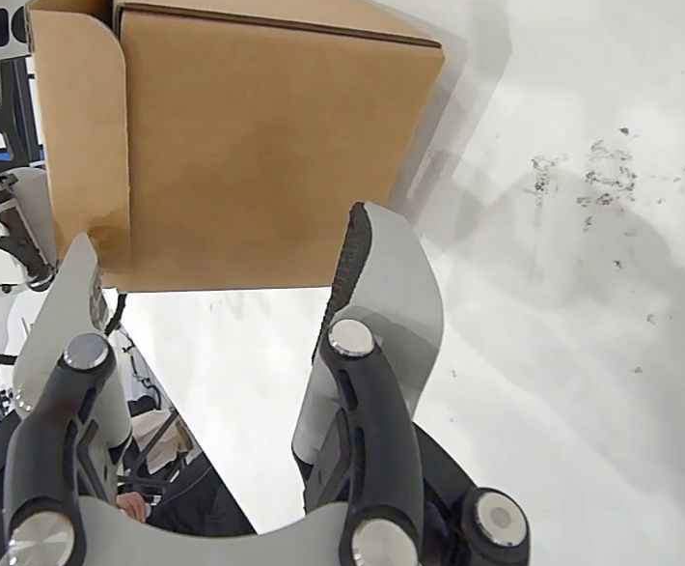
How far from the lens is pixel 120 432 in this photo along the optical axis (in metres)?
0.082

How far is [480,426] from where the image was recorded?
0.537ft

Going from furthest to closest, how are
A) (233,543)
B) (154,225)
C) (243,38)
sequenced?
1. (154,225)
2. (243,38)
3. (233,543)

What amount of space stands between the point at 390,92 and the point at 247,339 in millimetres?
195

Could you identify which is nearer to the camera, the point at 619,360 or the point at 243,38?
the point at 243,38

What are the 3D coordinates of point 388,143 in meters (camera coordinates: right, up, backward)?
(0.012, 0.040, -0.133)

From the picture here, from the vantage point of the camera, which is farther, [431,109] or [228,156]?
[431,109]

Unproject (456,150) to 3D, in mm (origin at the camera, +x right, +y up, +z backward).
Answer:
(33, 40, -143)

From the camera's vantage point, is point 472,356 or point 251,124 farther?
point 472,356

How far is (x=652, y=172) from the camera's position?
108 mm

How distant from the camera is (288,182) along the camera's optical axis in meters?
0.126

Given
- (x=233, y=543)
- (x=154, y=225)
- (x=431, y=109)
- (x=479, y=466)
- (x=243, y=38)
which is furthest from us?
(x=479, y=466)

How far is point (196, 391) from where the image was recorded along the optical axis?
1.209 feet

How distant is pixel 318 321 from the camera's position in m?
0.223

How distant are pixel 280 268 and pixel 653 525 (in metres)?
0.115

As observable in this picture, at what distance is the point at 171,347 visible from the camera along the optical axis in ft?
1.308

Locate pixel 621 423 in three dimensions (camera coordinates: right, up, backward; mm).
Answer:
(66, -33, -129)

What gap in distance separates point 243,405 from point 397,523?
25.3 centimetres

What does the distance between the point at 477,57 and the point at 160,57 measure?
0.087 metres

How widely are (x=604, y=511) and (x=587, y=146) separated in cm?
9.3

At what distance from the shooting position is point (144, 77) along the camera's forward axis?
0.092m

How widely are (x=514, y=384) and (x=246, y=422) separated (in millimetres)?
201

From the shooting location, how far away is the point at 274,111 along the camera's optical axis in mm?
110
